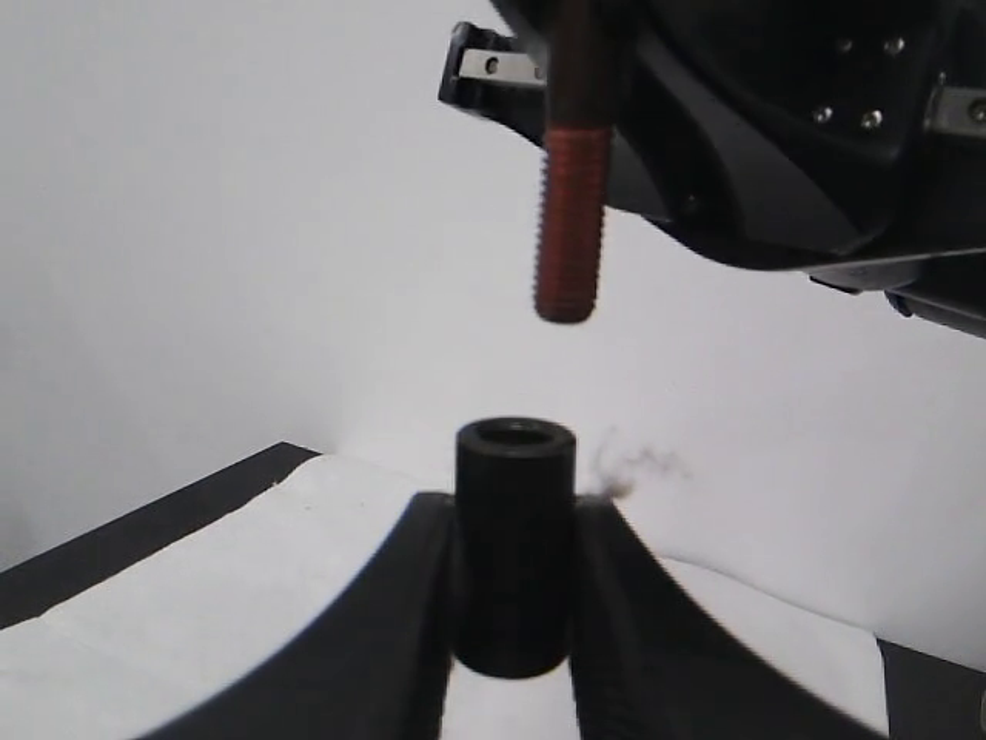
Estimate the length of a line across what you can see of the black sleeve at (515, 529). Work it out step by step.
True span ~ 3.5 cm
Endpoints: (515, 418), (515, 679)
Apparent span = 679 - 418 = 261 px
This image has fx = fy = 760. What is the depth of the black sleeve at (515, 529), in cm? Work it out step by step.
Distance from the camera = focal length * true span / apparent span = 760 * 3.5 / 261 = 10.2 cm
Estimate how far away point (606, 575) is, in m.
0.091
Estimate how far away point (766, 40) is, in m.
0.115
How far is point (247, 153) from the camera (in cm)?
75.5
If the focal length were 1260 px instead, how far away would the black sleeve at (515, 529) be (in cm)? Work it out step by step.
Distance from the camera = focal length * true span / apparent span = 1260 * 3.5 / 261 = 16.9 cm
